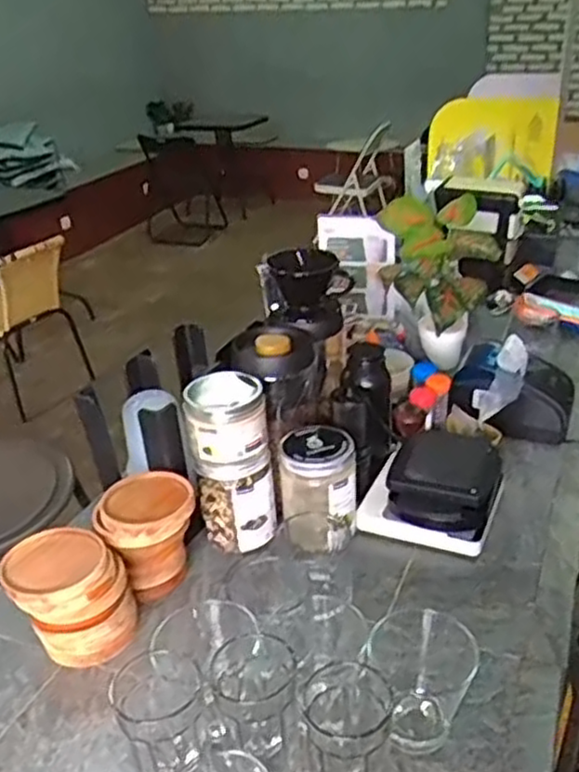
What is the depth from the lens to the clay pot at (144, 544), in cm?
80.7
